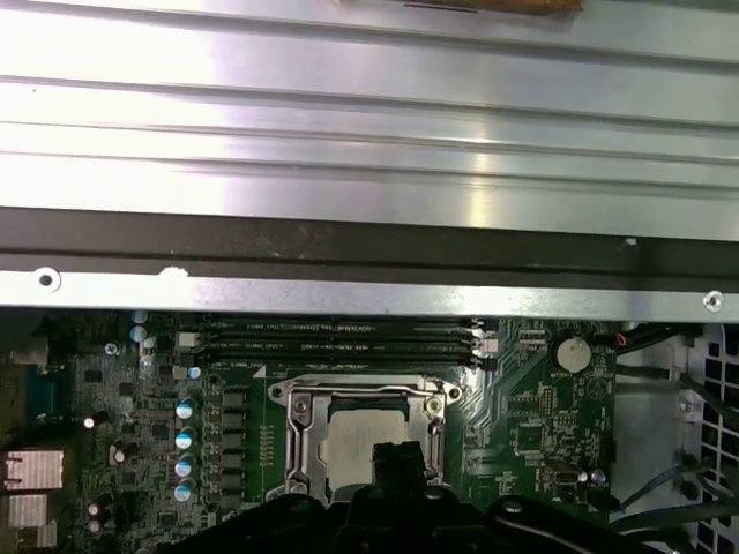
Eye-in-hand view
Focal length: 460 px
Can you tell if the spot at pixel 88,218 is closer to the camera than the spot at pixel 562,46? Yes.
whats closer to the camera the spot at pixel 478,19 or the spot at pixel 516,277 The spot at pixel 516,277 is nearer the lens.
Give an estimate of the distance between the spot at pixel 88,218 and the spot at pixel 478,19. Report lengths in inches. Looks like 10.4 inches.
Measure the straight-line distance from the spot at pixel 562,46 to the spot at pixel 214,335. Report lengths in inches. Just about 10.4 inches.
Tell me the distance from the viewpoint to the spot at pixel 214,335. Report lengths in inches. Roughly 9.0 inches from the viewpoint.
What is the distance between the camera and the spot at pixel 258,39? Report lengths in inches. The spot at pixel 258,39 sits about 10.1 inches away.
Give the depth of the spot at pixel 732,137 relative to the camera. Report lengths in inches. Roughly 11.6 inches.
